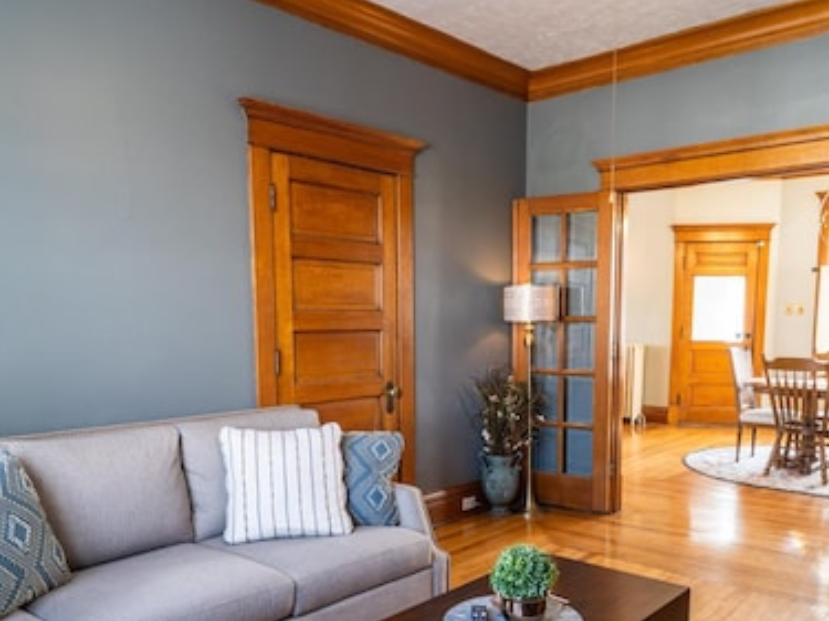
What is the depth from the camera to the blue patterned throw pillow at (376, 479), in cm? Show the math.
Edge pixels: (372, 431), (372, 527)
Actual size across the view ~ 40.2 cm
Apparent size = 527 - 431 = 96 px
Focal length ~ 730 px
Distance from the camera = focal length * actual size / apparent size = 730 * 40.2 / 96 = 305.7 cm
